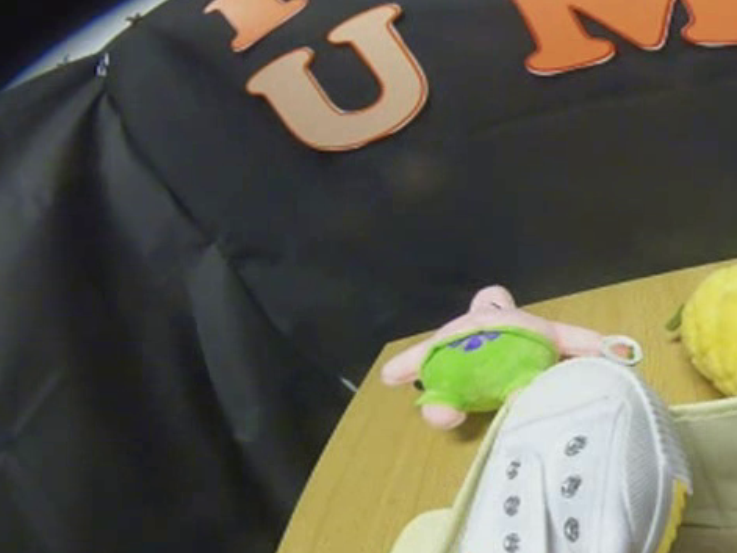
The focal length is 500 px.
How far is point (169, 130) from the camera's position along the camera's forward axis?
0.790 metres

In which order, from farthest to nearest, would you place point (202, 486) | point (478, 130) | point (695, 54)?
point (202, 486) → point (478, 130) → point (695, 54)

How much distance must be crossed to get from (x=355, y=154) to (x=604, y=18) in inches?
14.73

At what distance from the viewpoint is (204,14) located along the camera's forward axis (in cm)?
64.9

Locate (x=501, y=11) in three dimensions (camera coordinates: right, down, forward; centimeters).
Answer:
(12.6, -31.8, 49.9)

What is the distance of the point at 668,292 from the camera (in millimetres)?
501

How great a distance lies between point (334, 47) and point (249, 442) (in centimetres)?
70.9

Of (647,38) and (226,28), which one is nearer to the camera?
(647,38)

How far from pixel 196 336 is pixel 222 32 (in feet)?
1.742

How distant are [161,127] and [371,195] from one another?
0.426m

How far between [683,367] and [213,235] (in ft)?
2.601

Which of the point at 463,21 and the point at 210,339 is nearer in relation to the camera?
the point at 463,21

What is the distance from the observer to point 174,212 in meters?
0.864

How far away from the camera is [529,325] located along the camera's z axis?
1.449 ft

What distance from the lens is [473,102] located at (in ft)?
1.890

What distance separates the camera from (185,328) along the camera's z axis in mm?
875

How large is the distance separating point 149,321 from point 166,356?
0.227 ft

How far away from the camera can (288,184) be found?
760mm

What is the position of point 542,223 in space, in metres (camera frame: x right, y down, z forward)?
(0.226, -0.072, 0.620)

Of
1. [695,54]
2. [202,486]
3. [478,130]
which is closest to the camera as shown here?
[695,54]

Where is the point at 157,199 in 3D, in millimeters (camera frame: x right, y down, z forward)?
(-407, -156, 847)

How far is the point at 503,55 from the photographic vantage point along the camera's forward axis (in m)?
0.528

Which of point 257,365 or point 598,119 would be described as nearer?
point 598,119
